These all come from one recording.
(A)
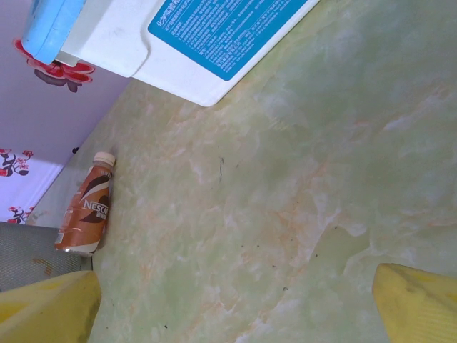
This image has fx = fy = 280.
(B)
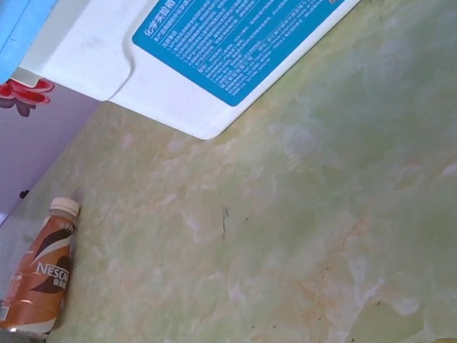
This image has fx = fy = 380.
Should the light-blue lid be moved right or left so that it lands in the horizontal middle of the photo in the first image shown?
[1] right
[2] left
1
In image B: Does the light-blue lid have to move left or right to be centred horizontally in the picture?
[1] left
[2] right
2
